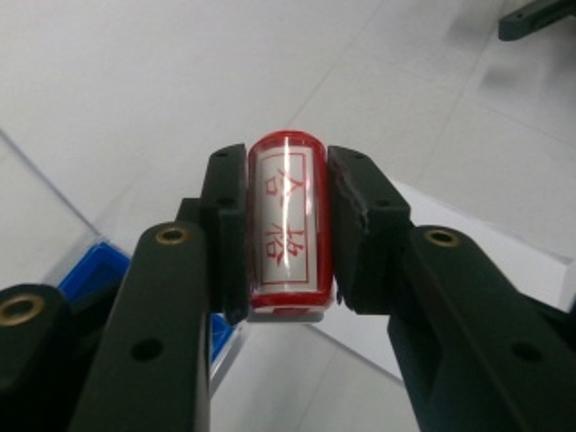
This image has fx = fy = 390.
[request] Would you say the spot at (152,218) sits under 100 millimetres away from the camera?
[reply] no
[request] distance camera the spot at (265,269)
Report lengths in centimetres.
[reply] ~10.0 centimetres
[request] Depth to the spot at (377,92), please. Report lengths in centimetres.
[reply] ~28.9 centimetres
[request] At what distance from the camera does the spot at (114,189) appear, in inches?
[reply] ~8.8 inches
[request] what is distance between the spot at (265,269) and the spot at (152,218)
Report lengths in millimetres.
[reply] ~140 millimetres
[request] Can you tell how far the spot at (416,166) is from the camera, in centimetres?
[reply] ~26.0 centimetres
